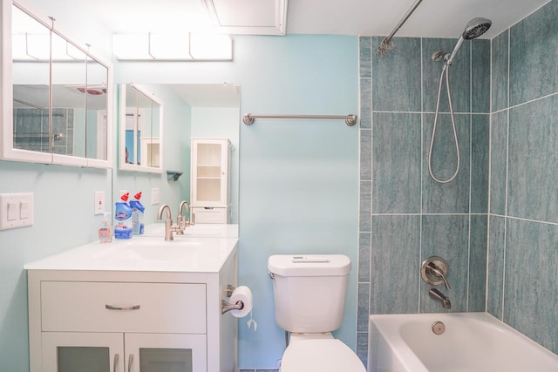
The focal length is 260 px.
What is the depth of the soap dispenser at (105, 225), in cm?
138.2
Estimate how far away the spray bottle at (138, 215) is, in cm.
155.0
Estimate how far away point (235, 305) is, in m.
1.117
